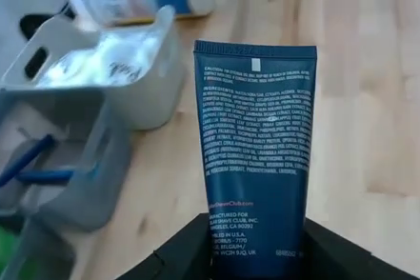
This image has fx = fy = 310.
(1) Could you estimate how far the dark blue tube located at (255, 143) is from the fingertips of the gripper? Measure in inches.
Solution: 1.3 in
